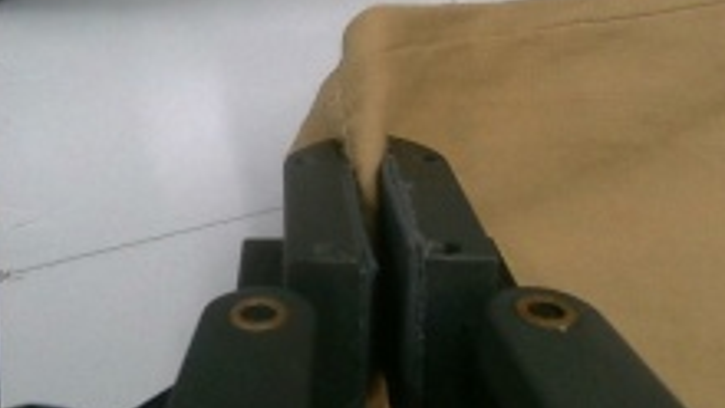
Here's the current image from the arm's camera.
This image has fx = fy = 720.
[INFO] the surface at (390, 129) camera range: 133 millimetres.
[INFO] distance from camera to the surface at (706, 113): 139 millimetres.
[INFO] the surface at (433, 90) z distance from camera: 138 millimetres.
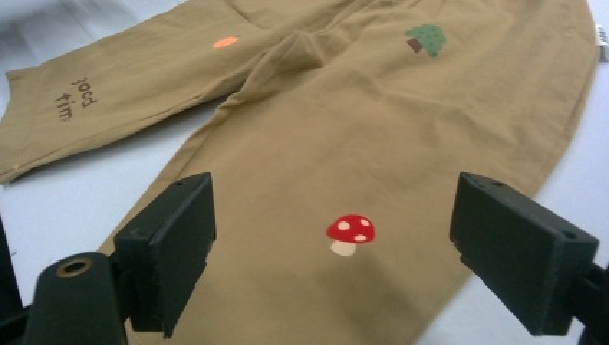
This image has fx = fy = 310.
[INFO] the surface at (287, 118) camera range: 207 millimetres.
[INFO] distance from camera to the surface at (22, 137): 225 millimetres.
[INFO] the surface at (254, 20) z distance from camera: 279 millimetres.
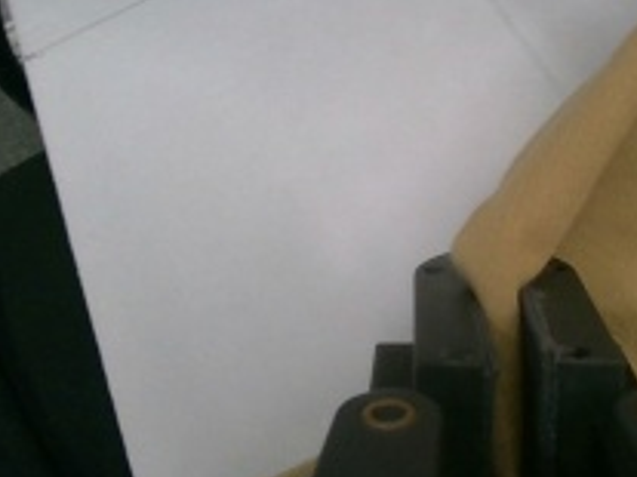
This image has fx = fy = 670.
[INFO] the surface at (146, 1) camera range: 182 millimetres.
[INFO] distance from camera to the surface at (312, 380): 128 millimetres.
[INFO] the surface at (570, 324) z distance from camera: 78 millimetres.
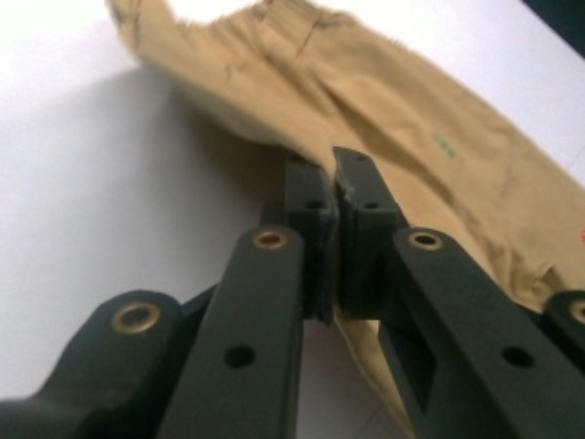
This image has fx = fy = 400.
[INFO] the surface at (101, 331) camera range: 61 millimetres.
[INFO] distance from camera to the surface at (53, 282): 163 millimetres.
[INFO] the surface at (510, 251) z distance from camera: 264 millimetres.
